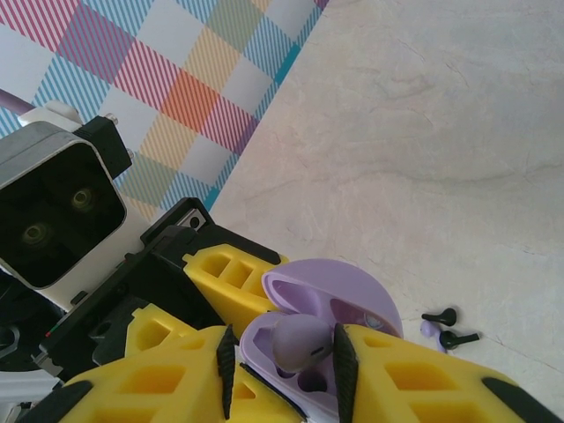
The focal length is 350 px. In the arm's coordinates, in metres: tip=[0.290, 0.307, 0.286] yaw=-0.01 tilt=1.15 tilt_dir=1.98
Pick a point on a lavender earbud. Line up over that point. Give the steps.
Lavender earbud: pixel (302, 338)
Spot straight below the gripper: (283, 343)
Gap right in the picture ≈ 0.007 m
Gap up in the picture ≈ 0.000 m
Picture right, in the arm's axes = (cos(yaw), sin(yaw)) = (cos(-0.01), sin(-0.01)) = (1.000, -0.010)
Picture up, in the arm's axes = (-sin(yaw), cos(yaw)) = (0.010, 1.000)
Move = gap right * picture right + gap up * picture up = 0.007 * (1.000, -0.010) + 0.000 * (0.010, 1.000) = (0.007, 0.000) m
Target = tip + move = (0.290, 0.307) + (0.007, 0.000) = (0.297, 0.307) m
Distance to move = sqrt(0.007^2 + 0.000^2) = 0.007 m
Lined up before moving (within 0.02 m)? 0.007 < 0.02, so yes
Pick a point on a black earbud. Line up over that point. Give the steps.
Black earbud: pixel (449, 339)
Spot straight below the gripper: (283, 343)
Gap right in the picture ≈ -0.042 m (as if seen from straight overhead; perspective puts the point's pixel right of the landing spot)
Gap up in the picture ≈ 0.039 m
Picture right, in the arm's axes = (cos(yaw), sin(yaw)) = (cos(-0.01), sin(-0.01)) = (1.000, -0.010)
Picture up, in the arm's axes = (-sin(yaw), cos(yaw)) = (0.010, 1.000)
Move = gap right * picture right + gap up * picture up = -0.042 * (1.000, -0.010) + 0.039 * (0.010, 1.000) = (-0.042, 0.039) m
Target = tip + move = (0.290, 0.307) + (-0.042, 0.039) = (0.248, 0.346) m
Distance to move = sqrt((-0.042)^2 + 0.039^2) = 0.057 m
Lined up before moving (within 0.02 m)? 0.057 >= 0.02, so no
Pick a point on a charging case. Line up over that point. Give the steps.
Charging case: pixel (330, 290)
Spot straight below the gripper: (283, 343)
Gap right in the picture ≈ 0.011 m
Gap up in the picture ≈ 0.014 m
Picture right, in the arm's axes = (cos(yaw), sin(yaw)) = (cos(-0.01), sin(-0.01)) = (1.000, -0.010)
Picture up, in the arm's axes = (-sin(yaw), cos(yaw)) = (0.010, 1.000)
Move = gap right * picture right + gap up * picture up = 0.011 * (1.000, -0.010) + 0.014 * (0.010, 1.000) = (0.011, 0.014) m
Target = tip + move = (0.290, 0.307) + (0.011, 0.014) = (0.301, 0.321) m
Distance to move = sqrt(0.011^2 + 0.014^2) = 0.018 m
Lined up before moving (within 0.02 m)? 0.018 < 0.02, so yes
